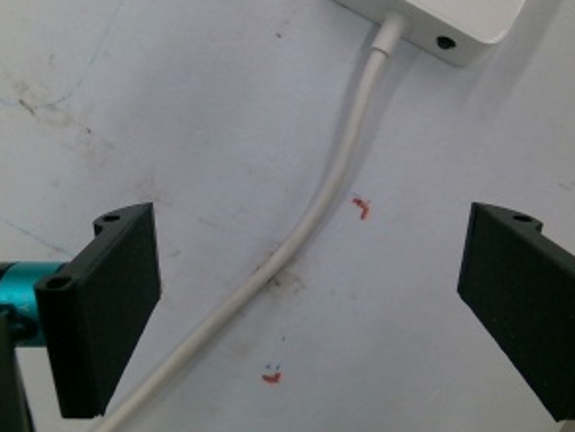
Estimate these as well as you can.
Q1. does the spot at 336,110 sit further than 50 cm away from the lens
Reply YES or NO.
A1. NO

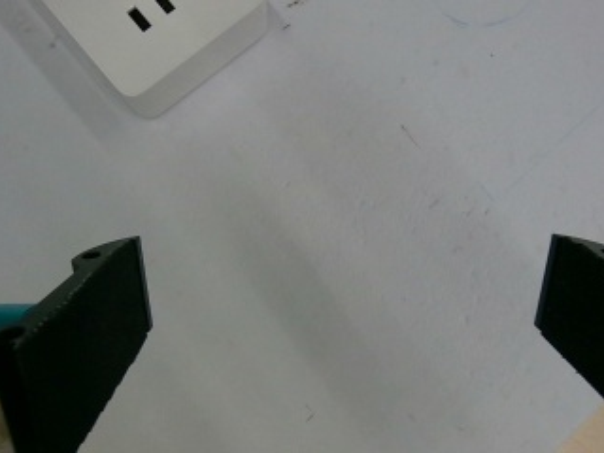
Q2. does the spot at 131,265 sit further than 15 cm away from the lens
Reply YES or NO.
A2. NO

